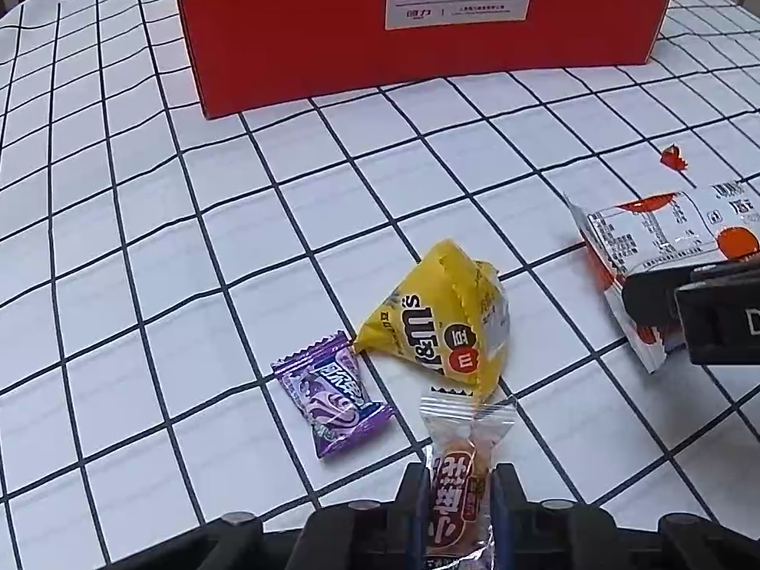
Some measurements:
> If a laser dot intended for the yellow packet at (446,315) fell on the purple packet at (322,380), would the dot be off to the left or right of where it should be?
left
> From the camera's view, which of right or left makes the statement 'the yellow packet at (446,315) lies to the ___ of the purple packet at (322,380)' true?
right
